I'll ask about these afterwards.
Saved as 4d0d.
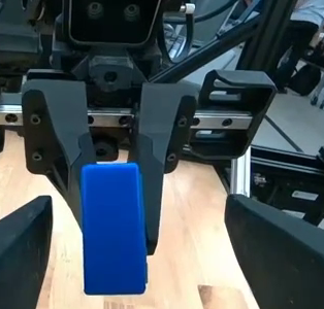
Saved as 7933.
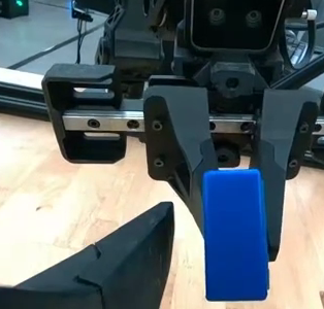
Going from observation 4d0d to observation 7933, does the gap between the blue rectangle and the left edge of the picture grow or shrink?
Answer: grow
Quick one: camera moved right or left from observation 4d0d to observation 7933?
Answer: left
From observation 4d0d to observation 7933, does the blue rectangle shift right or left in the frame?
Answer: right
